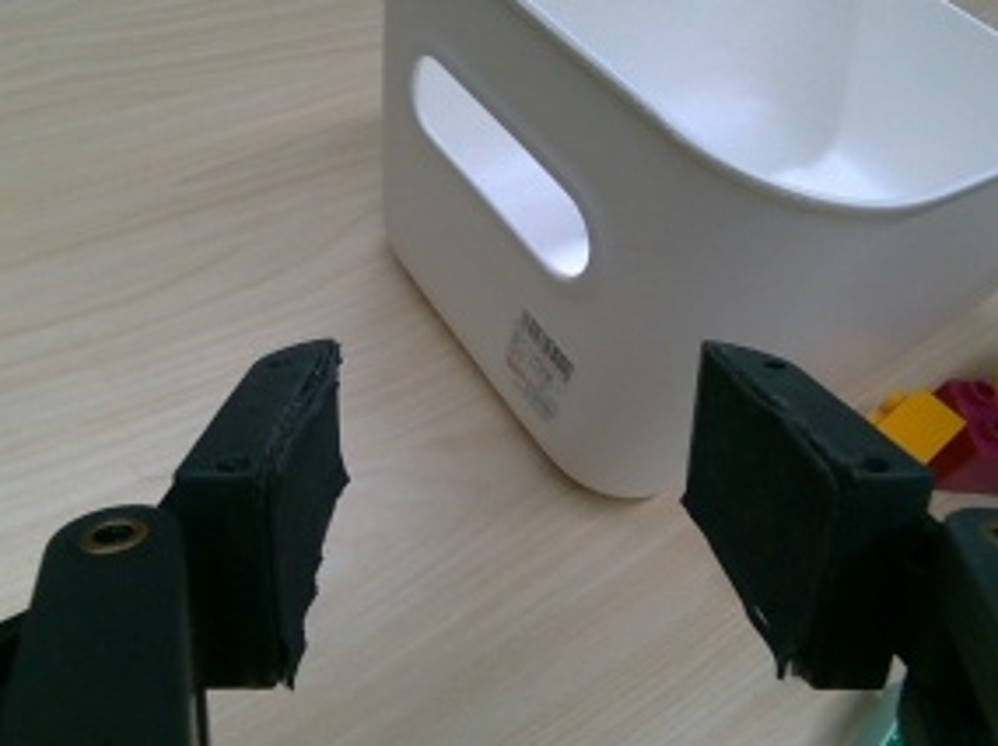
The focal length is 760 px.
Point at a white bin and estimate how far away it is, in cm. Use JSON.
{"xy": [782, 89], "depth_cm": 39.0}
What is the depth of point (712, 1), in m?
0.347
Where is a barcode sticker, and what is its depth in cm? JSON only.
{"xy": [541, 365], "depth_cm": 23.2}
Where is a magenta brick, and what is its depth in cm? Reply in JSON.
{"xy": [978, 464], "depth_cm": 26.7}
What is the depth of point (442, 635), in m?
0.231
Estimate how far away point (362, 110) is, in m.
0.375
